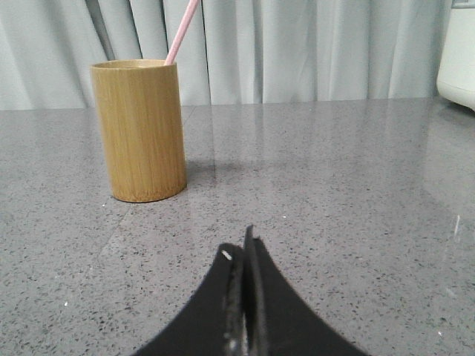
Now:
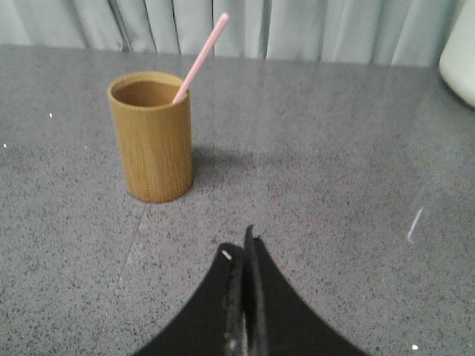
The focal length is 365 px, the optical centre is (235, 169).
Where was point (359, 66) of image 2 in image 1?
[357, 101]
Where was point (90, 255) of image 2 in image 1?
[57, 250]
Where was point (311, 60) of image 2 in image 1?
[308, 100]
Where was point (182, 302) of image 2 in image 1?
[168, 287]
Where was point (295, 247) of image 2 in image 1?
[311, 228]
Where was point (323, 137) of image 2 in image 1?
[330, 146]
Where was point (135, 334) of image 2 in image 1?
[102, 322]
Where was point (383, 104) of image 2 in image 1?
[388, 121]
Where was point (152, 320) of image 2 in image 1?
[127, 307]
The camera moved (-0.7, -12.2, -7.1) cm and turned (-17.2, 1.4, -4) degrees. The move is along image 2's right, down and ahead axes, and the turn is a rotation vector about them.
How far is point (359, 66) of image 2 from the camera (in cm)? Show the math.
In image 1: (357, 101)
Lens distortion: small
Corrected for the turn = (357, 101) rotated by (17.2, -1.4, 4) degrees = (368, -12)
Shift in y = -12 - 66 = -78 px
Pixels from centre = -12 - 169 = -181 px
Depth = (focal length * move down - pixels from centre * move ahead) / shift = (365 * (-12.2) - (-181) * (-7.1)) / (-78) = (-4453 - 1285.1) / (-78) = -5738.1 / (-78) = 73.6 cm
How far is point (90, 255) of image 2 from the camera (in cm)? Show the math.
In image 1: (57, 250)
Lens distortion: small
Corrected for the turn = (57, 250) rotated by (17.2, -1.4, 4) degrees = (47, 127)
Shift in y = 127 - 255 = -128 px
Pixels from centre = 127 - 169 = -42 px
Depth = (focal length * move down - pixels from centre * move ahead) / shift = (365 * (-12.2) - (-42) * (-7.1)) / (-128) = (-4453 - 298.2) / (-128) = -4751.2 / (-128) = 37.1 cm
